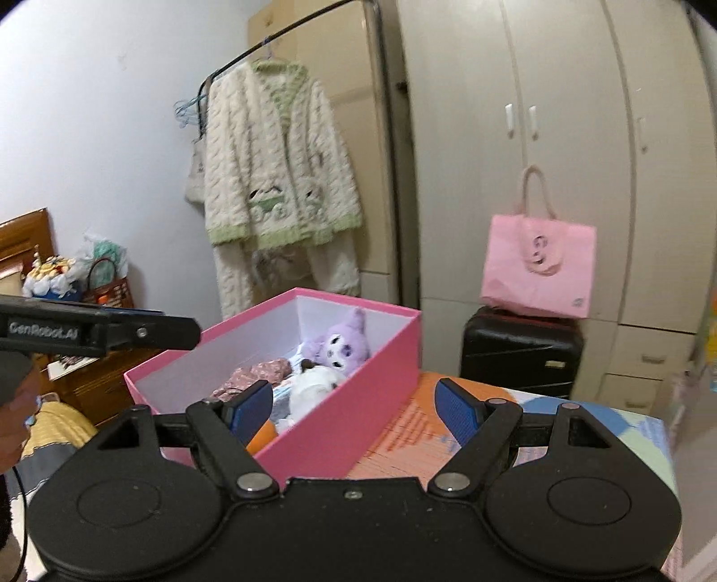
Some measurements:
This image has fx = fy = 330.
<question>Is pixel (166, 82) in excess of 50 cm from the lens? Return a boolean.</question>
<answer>true</answer>
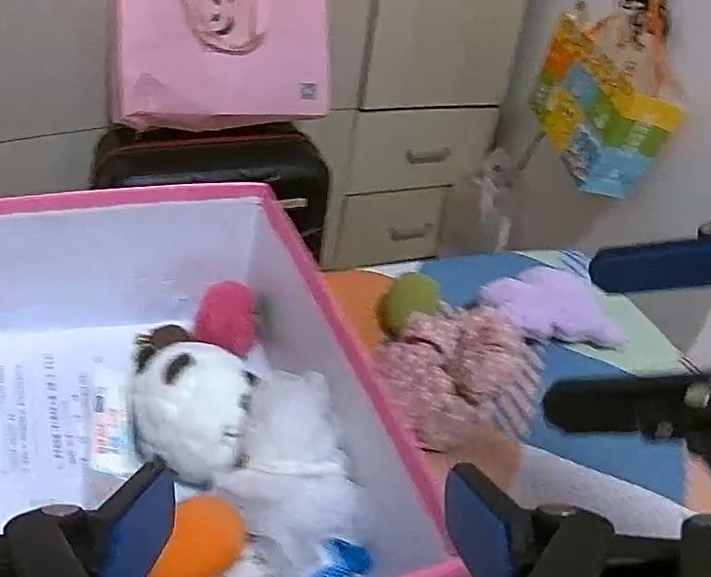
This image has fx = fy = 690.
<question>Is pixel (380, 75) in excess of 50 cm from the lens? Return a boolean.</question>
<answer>true</answer>
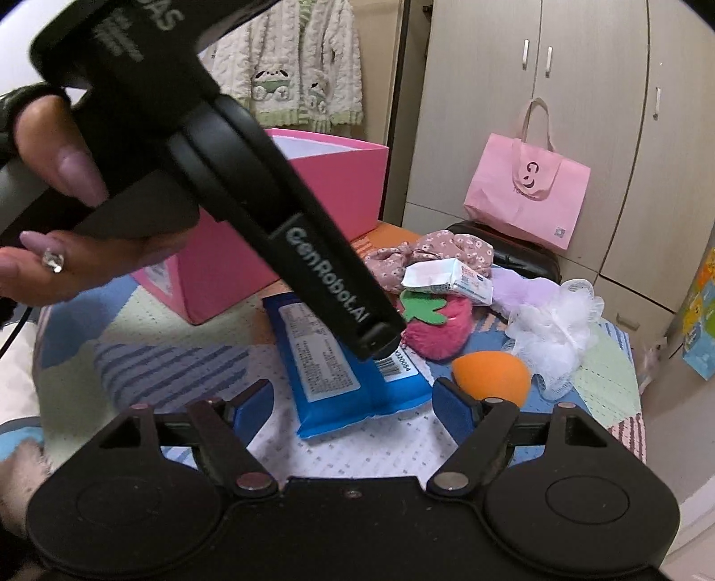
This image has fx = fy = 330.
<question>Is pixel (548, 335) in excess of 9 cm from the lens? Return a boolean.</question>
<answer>true</answer>
